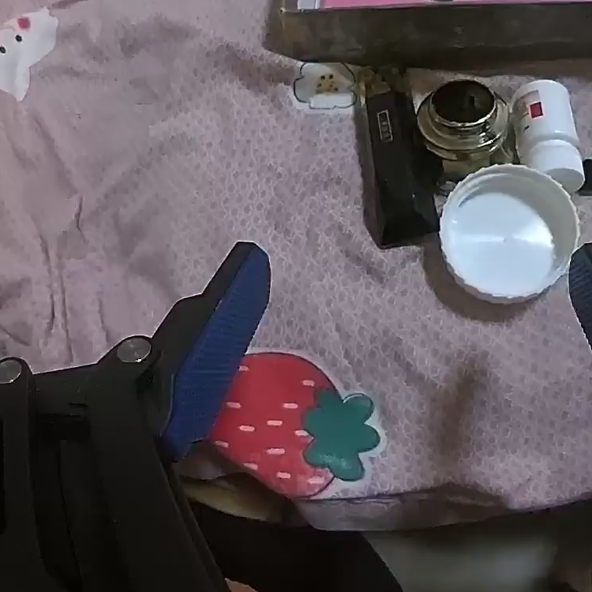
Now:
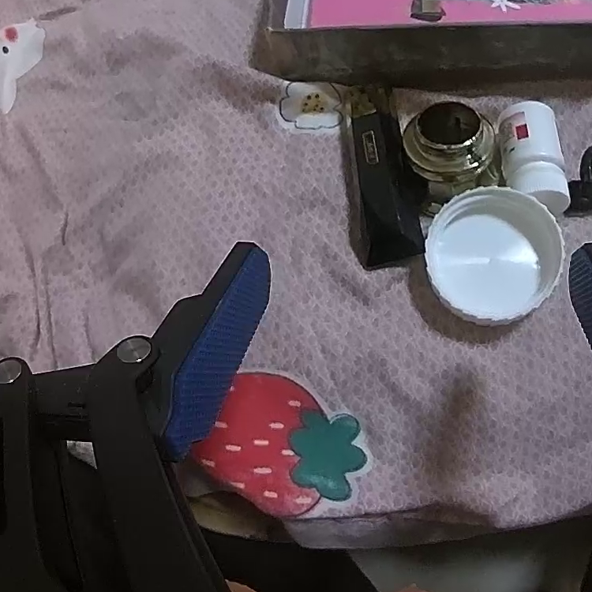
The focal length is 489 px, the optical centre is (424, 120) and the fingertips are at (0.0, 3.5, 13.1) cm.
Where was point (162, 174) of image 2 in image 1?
[177, 157]
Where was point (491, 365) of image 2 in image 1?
[506, 344]
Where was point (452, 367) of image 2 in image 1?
[467, 346]
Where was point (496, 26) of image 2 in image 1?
[510, 5]
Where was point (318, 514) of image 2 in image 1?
[331, 494]
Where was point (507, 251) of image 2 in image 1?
[522, 229]
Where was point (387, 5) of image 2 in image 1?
out of view
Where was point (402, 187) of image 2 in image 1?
[417, 166]
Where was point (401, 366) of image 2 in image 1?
[416, 345]
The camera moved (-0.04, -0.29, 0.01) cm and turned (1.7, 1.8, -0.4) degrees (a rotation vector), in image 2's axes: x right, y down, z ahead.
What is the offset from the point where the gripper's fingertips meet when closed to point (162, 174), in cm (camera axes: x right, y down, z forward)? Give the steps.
Same point in image 1: (177, 157)
Lens distortion: too large to triangulate
Depth by eye: about 18.7 cm
Right of the camera: about -11.2 cm
Down from the camera: about 2.3 cm
From the fingertips = (right, down, depth) - fingertips = (-11.2, 2.3, 18.7) - (0.0, 3.5, 13.1) = (-11.2, -1.2, 5.6) cm
Is that point where the fingertips would close? no
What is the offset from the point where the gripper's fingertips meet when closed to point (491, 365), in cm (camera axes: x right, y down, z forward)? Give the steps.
Same point in image 1: (506, 344)
Lens distortion: too large to triangulate
Depth by eye: about 15.8 cm
Right of the camera: about 2.4 cm
Down from the camera: about 8.8 cm
From the fingertips = (right, down, depth) - fingertips = (2.4, 8.8, 15.8) - (0.0, 3.5, 13.1) = (2.4, 5.3, 2.7) cm
Is that point where the fingertips would close? no
